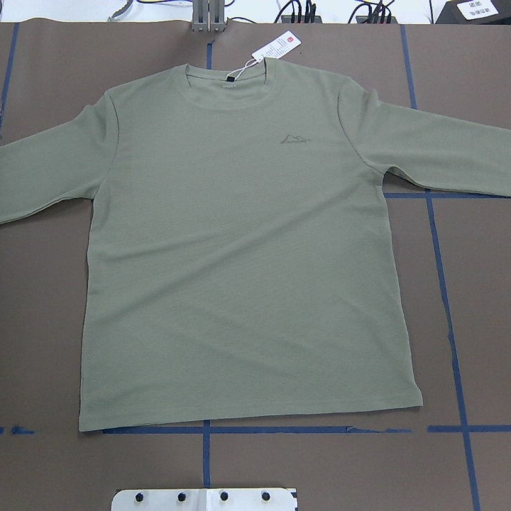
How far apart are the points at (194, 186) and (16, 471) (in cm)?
54.0
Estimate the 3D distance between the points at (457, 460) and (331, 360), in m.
0.232
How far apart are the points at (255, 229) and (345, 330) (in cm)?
22.8
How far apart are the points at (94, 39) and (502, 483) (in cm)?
107.8
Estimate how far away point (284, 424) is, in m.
0.761
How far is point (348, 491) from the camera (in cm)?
73.2
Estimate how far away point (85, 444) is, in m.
0.747
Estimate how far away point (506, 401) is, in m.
0.781
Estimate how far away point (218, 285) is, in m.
0.836
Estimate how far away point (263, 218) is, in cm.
88.4
